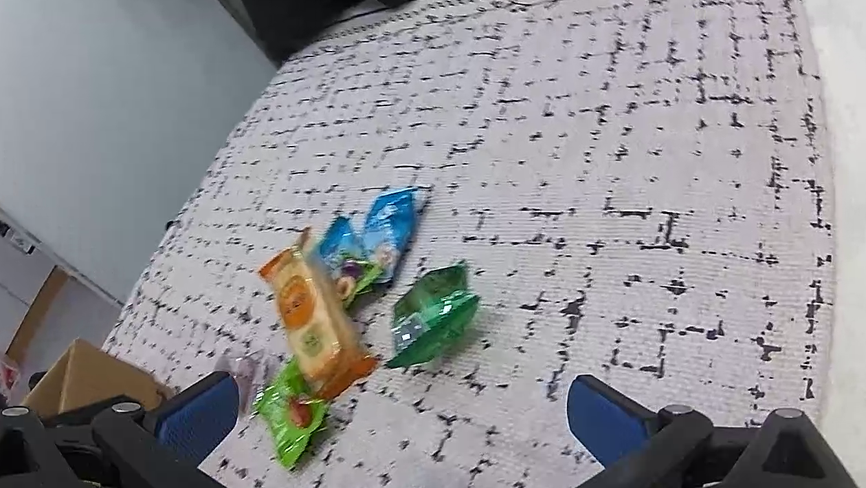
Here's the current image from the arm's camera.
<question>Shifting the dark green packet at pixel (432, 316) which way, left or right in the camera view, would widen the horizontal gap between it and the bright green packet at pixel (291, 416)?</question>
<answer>right</answer>
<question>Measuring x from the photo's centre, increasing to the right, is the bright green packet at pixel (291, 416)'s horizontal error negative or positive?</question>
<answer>negative</answer>
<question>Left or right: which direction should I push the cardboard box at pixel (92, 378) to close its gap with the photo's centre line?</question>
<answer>right</answer>
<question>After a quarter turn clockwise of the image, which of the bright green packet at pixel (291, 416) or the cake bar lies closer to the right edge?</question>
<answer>the cake bar</answer>
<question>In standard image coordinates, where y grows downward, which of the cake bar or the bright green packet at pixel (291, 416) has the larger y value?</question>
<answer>the bright green packet</answer>
